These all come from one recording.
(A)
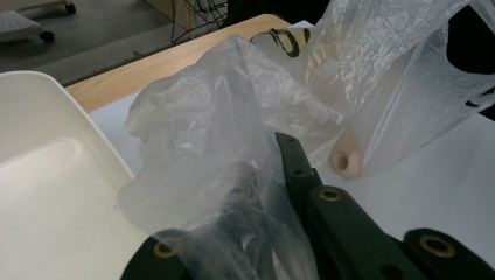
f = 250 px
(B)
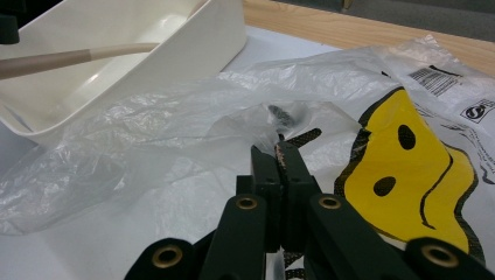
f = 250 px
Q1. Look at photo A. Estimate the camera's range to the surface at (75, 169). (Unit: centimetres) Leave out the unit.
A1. 27.3

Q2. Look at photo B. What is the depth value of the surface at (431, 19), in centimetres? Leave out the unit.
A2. 117.2

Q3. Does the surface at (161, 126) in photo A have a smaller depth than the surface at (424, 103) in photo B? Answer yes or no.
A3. Yes

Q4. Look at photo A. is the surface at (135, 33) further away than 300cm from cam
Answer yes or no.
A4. No

